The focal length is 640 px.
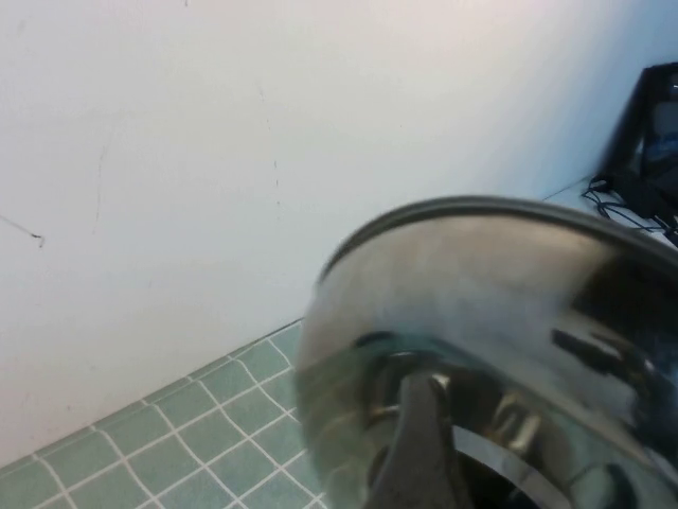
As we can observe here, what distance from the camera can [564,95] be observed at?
2.524 ft

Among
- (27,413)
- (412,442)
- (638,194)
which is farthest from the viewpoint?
(638,194)

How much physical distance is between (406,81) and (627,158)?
23.85 inches

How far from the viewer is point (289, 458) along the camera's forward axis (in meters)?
0.521

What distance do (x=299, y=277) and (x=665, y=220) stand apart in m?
0.642

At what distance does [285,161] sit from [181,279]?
12.1cm

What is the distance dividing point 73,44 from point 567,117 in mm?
650

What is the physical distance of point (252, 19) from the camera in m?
0.392

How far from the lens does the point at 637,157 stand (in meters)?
0.987

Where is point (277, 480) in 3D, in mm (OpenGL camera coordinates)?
(-45, -170, -500)

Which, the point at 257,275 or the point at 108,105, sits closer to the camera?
the point at 108,105

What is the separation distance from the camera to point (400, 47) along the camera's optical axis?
0.506 m

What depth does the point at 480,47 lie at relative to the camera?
1.914 feet

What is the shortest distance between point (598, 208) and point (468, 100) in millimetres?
447

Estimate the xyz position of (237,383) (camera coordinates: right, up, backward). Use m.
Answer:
(-0.087, -0.108, -0.576)

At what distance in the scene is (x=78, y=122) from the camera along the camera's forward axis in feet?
1.171

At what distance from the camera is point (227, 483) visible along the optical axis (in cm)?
49.0

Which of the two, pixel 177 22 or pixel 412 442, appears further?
pixel 177 22

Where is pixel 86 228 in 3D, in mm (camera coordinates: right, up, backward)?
(-156, 22, -403)

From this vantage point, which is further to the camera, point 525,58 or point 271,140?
point 525,58

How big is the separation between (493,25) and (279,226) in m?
0.265

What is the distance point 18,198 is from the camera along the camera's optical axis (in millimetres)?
361

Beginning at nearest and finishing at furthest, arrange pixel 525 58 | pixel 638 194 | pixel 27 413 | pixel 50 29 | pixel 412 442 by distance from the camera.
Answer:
pixel 412 442, pixel 50 29, pixel 27 413, pixel 525 58, pixel 638 194
